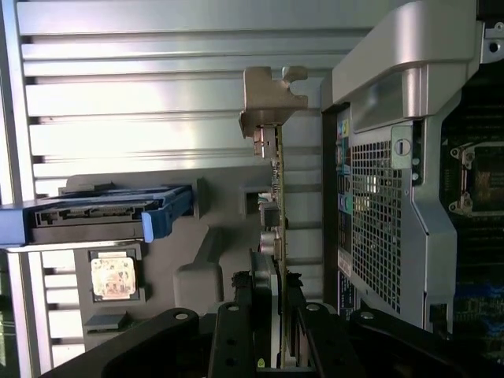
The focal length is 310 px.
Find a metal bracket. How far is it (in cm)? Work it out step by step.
Position in the image: (270, 100)
Edge pixels: (244, 102), (307, 101)
Apparent span = √((307 - 244)² + (102 - 101)²) = 63 px
Physical span ≈ 2.6 cm
Depth = focal length × physical span / apparent span = 310 × 2.6 / 63 = 12.8 cm
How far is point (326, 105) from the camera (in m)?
0.289
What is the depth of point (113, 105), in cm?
31.7
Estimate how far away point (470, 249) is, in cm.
31.7
